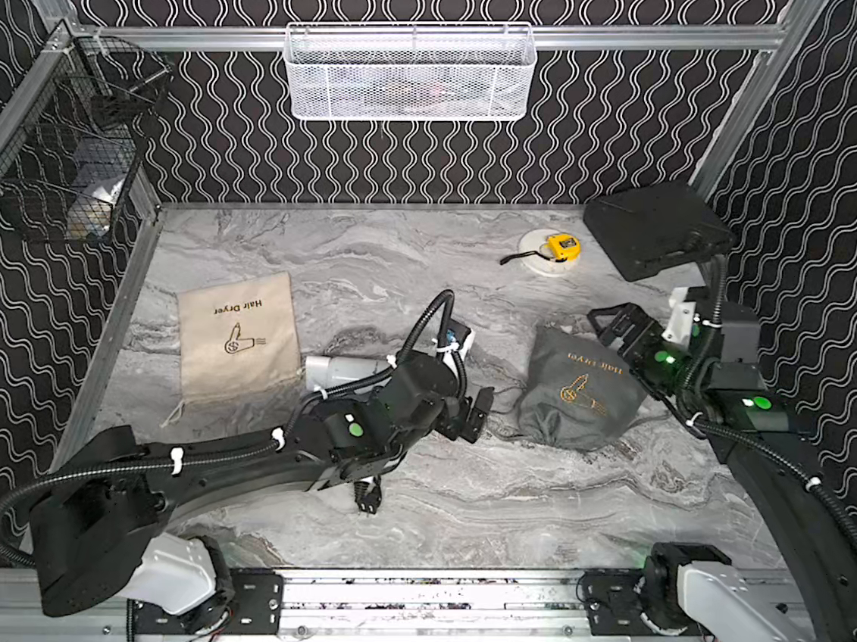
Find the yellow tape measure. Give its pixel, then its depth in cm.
(565, 247), 112.6 cm
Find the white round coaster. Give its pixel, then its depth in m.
(535, 240), 1.168 m
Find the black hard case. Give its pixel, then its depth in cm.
(636, 230), 113.2 cm
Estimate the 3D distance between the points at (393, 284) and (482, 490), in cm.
41.2
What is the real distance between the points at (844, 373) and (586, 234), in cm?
49.3
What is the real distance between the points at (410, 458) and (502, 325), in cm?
30.2
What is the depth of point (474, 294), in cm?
109.0
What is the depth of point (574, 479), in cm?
86.9
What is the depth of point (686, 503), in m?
0.84
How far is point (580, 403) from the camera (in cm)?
86.9
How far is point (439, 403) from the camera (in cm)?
59.3
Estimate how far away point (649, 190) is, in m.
1.21
